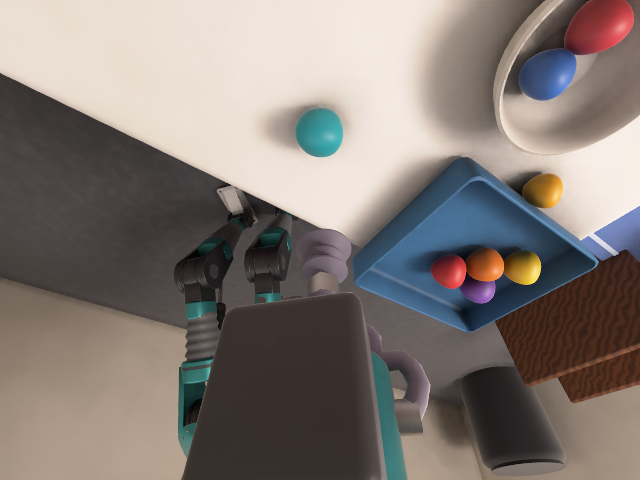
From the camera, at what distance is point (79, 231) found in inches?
51.85

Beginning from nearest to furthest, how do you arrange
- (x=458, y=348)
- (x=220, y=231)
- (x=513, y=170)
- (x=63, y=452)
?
(x=513, y=170) → (x=220, y=231) → (x=63, y=452) → (x=458, y=348)

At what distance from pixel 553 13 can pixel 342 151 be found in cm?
14.5

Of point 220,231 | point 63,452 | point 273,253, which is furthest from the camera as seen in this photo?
point 63,452

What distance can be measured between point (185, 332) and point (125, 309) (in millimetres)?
356

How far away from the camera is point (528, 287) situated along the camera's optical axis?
32.8 cm

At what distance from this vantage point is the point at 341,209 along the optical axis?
0.918ft

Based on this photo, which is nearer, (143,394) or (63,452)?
(63,452)

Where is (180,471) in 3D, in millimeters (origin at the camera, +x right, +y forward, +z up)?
(-664, 1447, -1103)

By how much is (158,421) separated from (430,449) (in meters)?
1.970

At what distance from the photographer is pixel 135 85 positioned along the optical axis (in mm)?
207

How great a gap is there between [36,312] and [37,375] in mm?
319

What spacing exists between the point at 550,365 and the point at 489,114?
167.5 cm

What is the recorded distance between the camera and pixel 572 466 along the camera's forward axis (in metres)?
2.012

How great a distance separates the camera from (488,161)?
24.6 cm

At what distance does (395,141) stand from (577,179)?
164 millimetres

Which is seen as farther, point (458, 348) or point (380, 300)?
point (458, 348)

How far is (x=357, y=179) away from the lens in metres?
0.258

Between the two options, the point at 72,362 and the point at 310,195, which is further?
the point at 72,362

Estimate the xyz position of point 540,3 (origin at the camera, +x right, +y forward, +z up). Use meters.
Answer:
(0.128, 0.176, 0.137)

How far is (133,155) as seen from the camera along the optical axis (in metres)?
1.070

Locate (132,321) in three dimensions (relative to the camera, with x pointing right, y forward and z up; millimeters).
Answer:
(-1073, 1737, -466)

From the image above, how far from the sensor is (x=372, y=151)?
240mm
